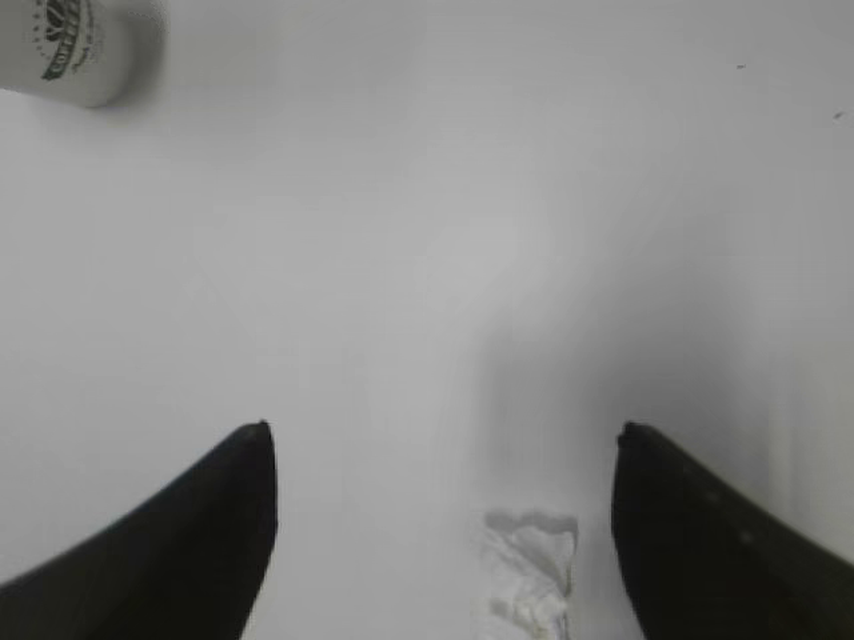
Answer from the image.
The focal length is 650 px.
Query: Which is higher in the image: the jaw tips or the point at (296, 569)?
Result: In the image, the jaw tips appear higher than the point at (296, 569).
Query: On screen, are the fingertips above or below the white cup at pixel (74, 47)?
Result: In the camera image, the fingertips are below the white cup at pixel (74, 47).
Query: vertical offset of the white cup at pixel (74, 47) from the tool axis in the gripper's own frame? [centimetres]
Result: Shift 7.6 centimetres up.
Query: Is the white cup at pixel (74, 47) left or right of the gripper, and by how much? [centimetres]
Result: My estimate is 18.7 centimetres left.
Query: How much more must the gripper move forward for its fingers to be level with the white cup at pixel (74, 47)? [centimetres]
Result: 26.1 centimetres ahead.
